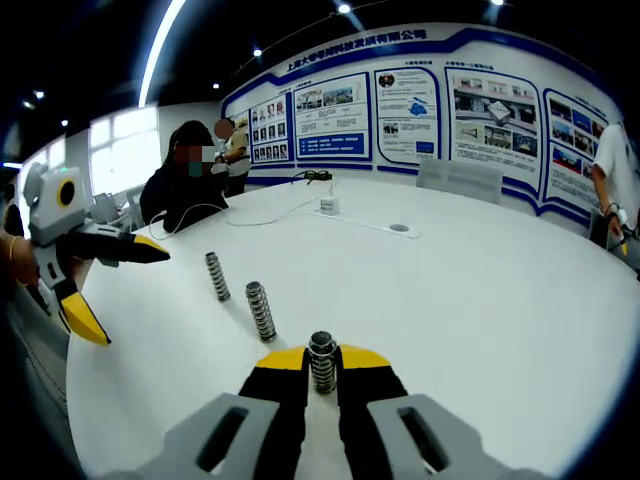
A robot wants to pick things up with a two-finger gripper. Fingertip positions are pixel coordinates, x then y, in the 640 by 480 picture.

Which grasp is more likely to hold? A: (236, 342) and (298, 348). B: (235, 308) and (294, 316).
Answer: B

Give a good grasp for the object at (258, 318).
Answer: [[244, 320], [278, 310]]

